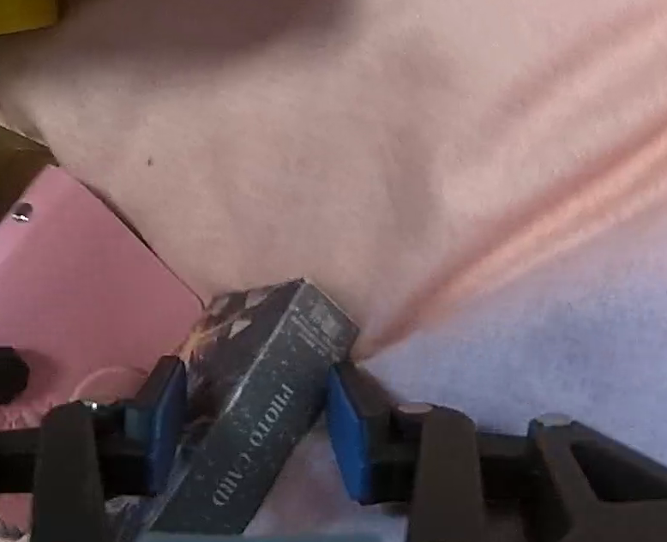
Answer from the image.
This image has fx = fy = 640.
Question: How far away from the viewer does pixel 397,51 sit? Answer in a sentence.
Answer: From the viewpoint of this photo, pixel 397,51 is 161 mm away.

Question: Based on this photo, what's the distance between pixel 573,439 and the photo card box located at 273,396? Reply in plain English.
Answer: Straight-line distance, pixel 573,439 to the photo card box located at 273,396: 71 mm.

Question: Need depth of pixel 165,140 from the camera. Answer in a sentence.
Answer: The distance from the camera to pixel 165,140 is 199 mm.

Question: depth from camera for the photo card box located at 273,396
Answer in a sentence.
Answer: In camera coordinates, the photo card box located at 273,396 has a depth of 140 mm.

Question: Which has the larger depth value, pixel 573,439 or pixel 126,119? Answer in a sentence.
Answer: Of the pair pixel 573,439 and pixel 126,119, the one farther out is pixel 126,119.

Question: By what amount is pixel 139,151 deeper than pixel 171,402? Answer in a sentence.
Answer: The depth gap between pixel 171,402 and the farther pixel 139,151 is 83 mm.

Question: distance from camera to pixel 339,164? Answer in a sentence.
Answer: From where the picture was taken, pixel 339,164 is about 175 mm away.

